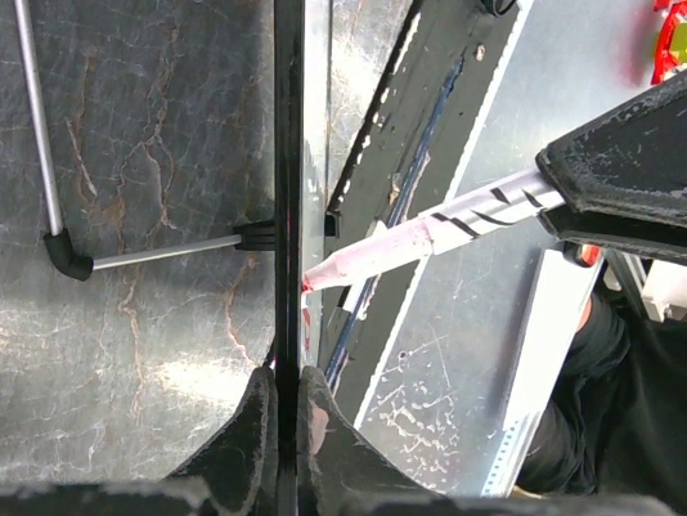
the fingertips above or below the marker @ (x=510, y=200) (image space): below
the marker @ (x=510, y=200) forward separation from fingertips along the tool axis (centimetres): 1
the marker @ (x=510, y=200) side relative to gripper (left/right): right
